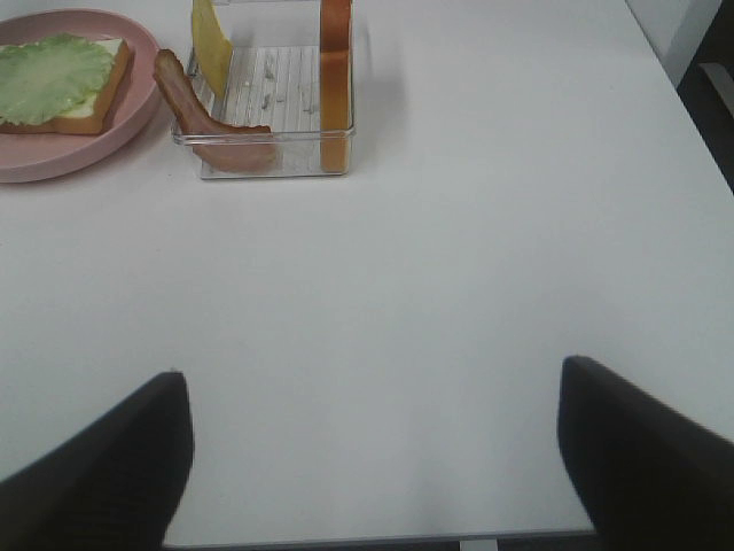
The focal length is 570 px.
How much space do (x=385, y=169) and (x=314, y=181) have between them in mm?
58

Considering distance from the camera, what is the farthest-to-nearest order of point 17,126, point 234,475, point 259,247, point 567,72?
point 567,72 → point 17,126 → point 259,247 → point 234,475

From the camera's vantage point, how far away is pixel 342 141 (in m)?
0.423

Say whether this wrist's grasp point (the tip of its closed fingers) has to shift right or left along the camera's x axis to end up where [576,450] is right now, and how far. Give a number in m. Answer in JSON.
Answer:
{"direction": "right", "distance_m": 0.040}

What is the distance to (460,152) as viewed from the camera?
0.472m

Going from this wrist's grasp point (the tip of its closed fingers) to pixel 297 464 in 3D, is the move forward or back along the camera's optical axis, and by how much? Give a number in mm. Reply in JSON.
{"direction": "forward", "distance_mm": 208}

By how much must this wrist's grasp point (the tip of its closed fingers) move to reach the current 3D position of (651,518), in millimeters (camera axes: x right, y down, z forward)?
(43, 8, -33)

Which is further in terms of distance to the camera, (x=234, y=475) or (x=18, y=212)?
(x=18, y=212)

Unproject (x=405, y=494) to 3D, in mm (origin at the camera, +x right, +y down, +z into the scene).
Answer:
(21, 132, 318)

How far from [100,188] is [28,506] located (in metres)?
0.422

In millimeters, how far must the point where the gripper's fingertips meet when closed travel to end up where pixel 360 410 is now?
234

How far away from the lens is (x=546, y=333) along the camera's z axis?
14.76 inches

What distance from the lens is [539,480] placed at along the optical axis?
0.322m

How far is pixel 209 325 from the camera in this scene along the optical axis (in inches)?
14.99

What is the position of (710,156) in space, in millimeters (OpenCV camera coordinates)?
(276, -79, 466)

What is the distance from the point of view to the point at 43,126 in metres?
0.469

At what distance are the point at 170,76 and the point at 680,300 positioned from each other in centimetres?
38.5

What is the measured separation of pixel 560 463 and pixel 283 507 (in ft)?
0.514

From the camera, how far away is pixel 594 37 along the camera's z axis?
559 millimetres

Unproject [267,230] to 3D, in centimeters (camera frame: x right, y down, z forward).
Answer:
(-7.4, -1.9, 42.6)

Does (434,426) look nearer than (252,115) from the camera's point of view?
Yes

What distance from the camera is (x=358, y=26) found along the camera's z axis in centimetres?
57.3

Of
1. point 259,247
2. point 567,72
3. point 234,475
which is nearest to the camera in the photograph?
point 234,475

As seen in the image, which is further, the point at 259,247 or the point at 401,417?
the point at 259,247

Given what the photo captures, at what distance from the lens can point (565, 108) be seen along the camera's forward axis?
1.645 ft

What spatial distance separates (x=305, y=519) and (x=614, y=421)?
0.254 meters

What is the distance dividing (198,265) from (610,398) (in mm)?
349
